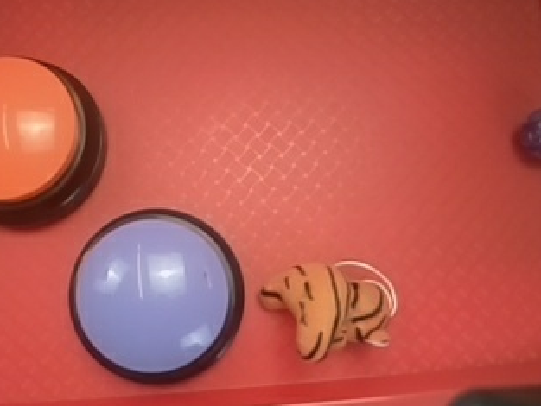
Q: What is the true 3D distance from point (x=171, y=287) to point (x=514, y=215)? Roughly is fine.
A: 19 centimetres
Q: What is the true 3D distance from point (x=367, y=175) to point (x=208, y=187)? Roughly is fine.
A: 9 centimetres
Q: What is the true 3D distance from point (x=137, y=52) to point (x=87, y=218)? Roughly is fine.
A: 10 centimetres
